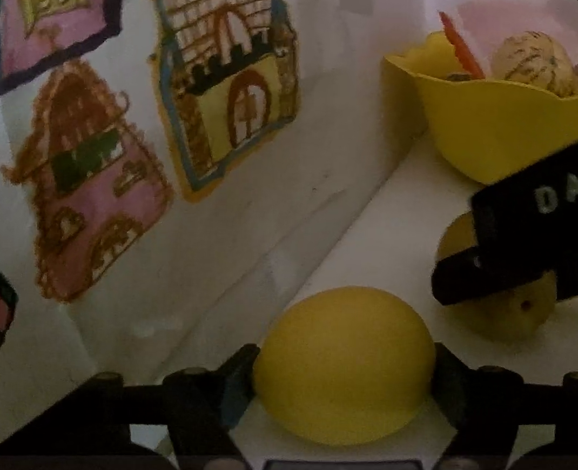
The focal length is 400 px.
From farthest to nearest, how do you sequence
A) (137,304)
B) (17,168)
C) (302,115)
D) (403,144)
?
(403,144) → (302,115) → (137,304) → (17,168)

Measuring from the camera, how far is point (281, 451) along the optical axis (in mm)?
133

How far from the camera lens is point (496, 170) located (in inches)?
9.17

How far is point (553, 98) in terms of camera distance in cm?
16.7

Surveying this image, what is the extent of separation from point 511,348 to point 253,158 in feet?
0.450

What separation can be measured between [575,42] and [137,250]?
1.049 ft

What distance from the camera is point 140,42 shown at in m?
0.092

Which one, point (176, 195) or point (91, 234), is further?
point (176, 195)

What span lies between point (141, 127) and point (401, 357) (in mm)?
98

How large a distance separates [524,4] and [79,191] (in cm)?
30.8

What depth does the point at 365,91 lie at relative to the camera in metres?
0.248

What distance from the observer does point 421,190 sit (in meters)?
0.282

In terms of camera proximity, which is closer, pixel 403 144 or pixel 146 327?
pixel 146 327

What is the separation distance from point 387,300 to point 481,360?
6.4cm

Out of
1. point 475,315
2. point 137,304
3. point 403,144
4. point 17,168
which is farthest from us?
point 403,144

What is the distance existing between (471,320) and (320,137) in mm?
115

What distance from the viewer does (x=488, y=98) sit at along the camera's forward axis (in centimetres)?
19.3

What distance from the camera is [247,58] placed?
13.4 cm

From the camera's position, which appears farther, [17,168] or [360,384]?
[360,384]

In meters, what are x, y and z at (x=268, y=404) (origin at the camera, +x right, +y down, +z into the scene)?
(-0.008, 0.054, 0.121)

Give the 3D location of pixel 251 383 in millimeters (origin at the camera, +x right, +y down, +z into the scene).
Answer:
(-13, 49, 126)

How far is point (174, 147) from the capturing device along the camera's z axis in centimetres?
11.0

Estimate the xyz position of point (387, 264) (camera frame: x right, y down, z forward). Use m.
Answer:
(0.055, 0.016, 0.219)
